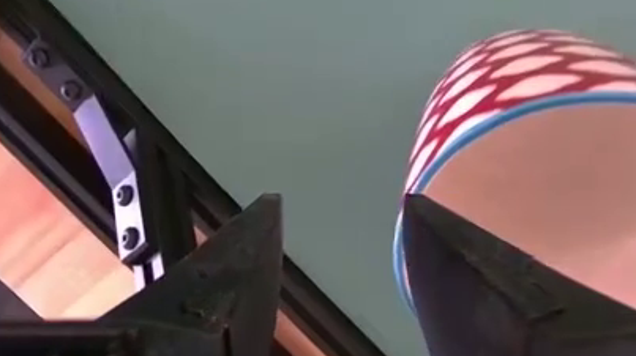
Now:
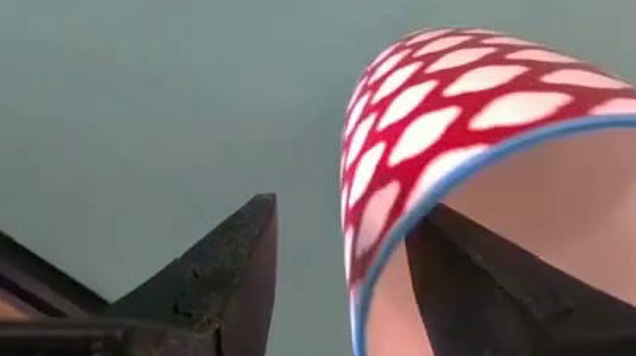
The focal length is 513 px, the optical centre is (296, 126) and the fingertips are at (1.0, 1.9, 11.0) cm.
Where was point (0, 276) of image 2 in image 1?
[207, 211]
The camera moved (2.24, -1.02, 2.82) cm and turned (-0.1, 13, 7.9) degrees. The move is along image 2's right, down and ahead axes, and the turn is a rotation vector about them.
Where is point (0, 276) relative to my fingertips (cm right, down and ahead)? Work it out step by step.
Match in image 1: (207, 211)
Lens distortion: small
Without the rotation = (207, 211) rotated by (0.1, -13, -7.9) degrees = (94, 236)
Shift in x = 94 - 0 = 94 px
Pixels from centre = 94 - 296 = -202 px
Depth = (focal length * move right - pixels from centre * move ahead) / shift = (513 * 2.24 - (-202) * 2.82) / 94 = (1149.12 - (-569.64)) / 94 = 1718.76 / 94 = 18.3 cm
Right of the camera = (x - centre x) * depth / focal length = (0 - 296) * 18.3 / 513 = -10.6 cm
Down from the camera = (y - centre y) * depth / focal length = (276 - 126) * 18.3 / 513 = 5.4 cm
Offset = (right, down, depth) - fingertips = (-10.6, 5.4, 18.3) - (1.0, 1.9, 11.0) = (-11.6, 3.5, 7.3) cm
Between the fingers? no
